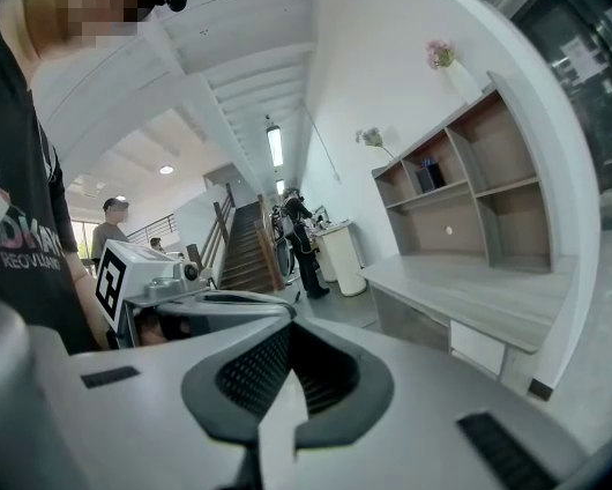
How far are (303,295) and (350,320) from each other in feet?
3.357

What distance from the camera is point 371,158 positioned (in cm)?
123.3

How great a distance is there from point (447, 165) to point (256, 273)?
3.210 m

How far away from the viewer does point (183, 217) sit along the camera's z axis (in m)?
2.919

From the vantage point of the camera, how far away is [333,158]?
1.927 meters

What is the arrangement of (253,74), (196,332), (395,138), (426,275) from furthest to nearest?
(253,74) > (395,138) > (426,275) > (196,332)

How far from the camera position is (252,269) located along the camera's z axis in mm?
3358

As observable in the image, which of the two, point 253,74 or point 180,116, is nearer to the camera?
point 253,74

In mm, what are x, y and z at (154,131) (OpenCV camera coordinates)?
(-2867, -2156, 2214)

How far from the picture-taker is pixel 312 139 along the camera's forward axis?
2.329m

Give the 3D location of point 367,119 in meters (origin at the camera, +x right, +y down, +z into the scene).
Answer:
(0.457, -0.885, 1.044)

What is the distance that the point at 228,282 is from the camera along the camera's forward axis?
3.275m

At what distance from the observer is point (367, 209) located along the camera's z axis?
5.318ft

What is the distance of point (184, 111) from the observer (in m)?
2.181

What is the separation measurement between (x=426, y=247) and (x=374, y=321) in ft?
2.079

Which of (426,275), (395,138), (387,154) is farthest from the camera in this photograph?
(387,154)

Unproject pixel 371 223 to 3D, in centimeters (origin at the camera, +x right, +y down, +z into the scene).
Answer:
(64.0, -20.5, 165.3)

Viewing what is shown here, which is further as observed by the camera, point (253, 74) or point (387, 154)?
point (253, 74)

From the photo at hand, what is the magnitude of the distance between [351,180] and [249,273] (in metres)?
2.561

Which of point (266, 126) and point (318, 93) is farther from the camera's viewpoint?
point (266, 126)

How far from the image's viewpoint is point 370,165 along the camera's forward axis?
1.291m

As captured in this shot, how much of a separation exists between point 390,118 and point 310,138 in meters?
1.841

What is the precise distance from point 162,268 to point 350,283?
1.780 meters
